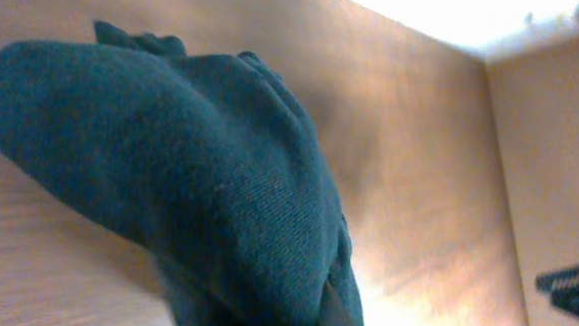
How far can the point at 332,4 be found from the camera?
1.361ft

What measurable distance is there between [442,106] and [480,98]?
9.34 inches

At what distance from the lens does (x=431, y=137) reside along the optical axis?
560 mm

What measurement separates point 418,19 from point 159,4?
46.3cm

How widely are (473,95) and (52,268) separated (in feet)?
2.668

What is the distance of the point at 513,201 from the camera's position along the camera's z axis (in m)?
0.814

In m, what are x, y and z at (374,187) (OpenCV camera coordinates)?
(0.111, 0.032, 0.426)

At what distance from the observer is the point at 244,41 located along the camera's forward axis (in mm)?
313

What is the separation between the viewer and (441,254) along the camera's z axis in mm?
529

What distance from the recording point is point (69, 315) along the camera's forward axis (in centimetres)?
19.7

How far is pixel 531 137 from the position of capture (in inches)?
30.92

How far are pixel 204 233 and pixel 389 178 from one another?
0.406 metres

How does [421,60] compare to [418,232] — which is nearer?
[418,232]

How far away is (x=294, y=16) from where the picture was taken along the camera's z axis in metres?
0.363

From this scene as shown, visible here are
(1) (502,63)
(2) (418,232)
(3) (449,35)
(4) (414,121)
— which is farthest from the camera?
(1) (502,63)

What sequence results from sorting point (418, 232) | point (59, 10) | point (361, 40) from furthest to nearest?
1. point (418, 232)
2. point (361, 40)
3. point (59, 10)

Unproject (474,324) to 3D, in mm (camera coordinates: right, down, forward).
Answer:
(334, 291, 581)

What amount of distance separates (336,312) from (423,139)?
52.4 cm

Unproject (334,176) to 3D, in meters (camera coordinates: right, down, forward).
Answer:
(0.052, 0.015, 0.376)

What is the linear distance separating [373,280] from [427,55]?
0.421m

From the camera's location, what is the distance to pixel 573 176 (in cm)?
73.2

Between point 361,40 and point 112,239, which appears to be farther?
point 361,40

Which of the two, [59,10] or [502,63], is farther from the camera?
[502,63]
